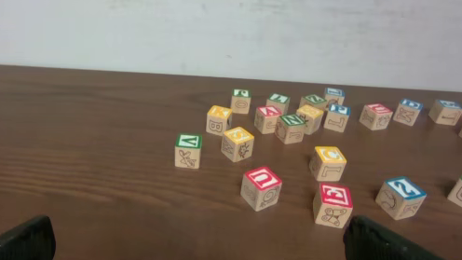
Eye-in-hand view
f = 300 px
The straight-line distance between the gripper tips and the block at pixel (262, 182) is 23cm.
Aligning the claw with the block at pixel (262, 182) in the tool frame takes 7cm to the right and 12cm down.
